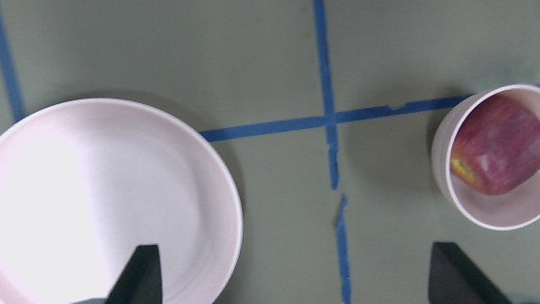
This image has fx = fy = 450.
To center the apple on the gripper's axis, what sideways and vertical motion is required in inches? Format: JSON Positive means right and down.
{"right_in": 6.8, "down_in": -0.1}
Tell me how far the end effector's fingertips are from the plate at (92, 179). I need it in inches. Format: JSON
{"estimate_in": 9.0}
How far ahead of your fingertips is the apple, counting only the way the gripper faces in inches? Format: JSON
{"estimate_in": 7.7}
